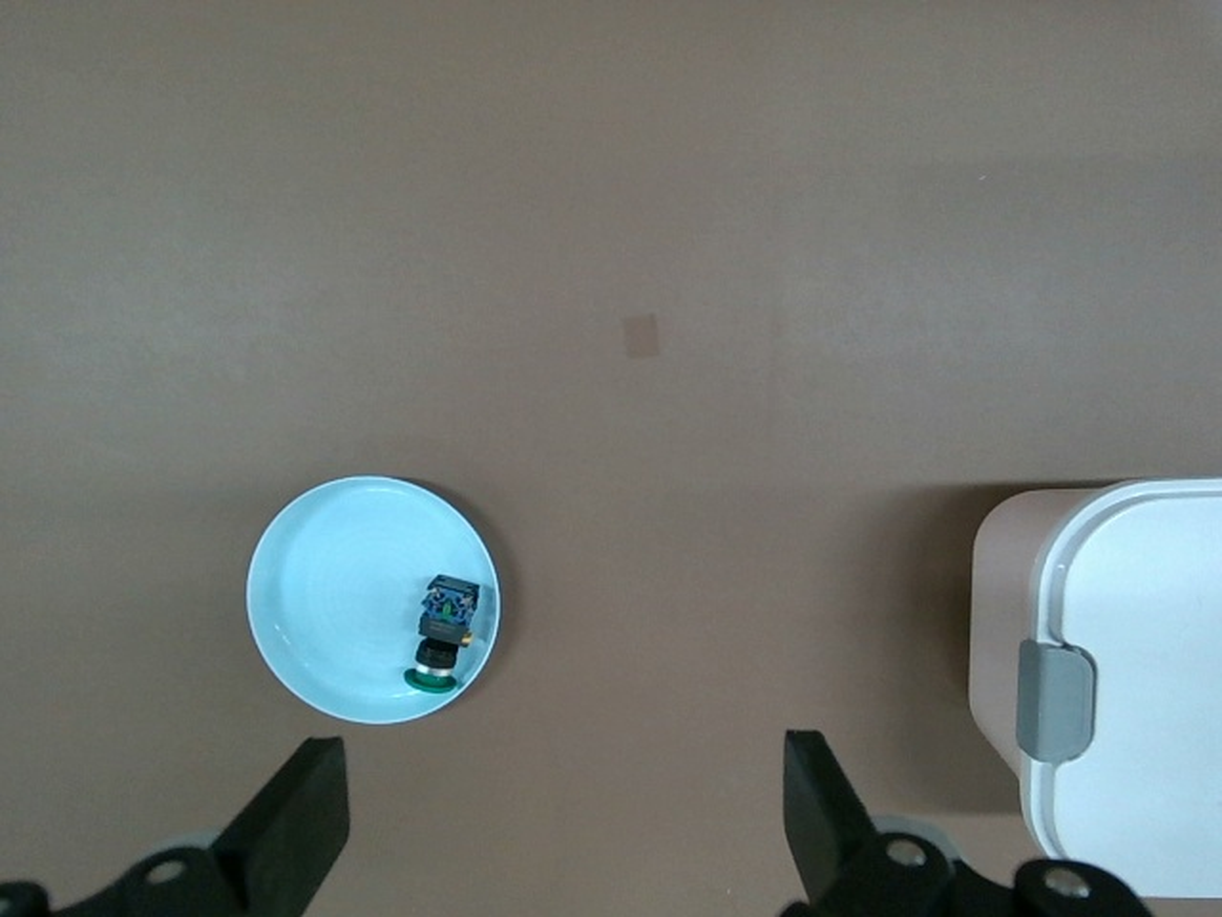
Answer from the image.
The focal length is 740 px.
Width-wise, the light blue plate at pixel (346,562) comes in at 0.183 m.
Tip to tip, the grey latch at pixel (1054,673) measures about 0.063 m.
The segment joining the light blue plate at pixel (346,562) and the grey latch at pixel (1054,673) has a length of 0.464 m.
